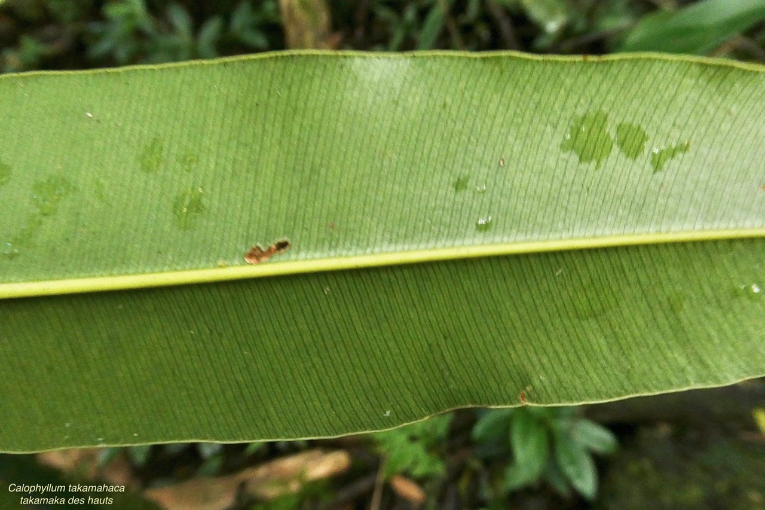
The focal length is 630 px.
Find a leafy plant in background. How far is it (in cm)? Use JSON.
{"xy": [544, 446], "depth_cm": 18.2}
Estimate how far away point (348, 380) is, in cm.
11.3
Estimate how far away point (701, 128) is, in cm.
10.7
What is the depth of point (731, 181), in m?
0.108
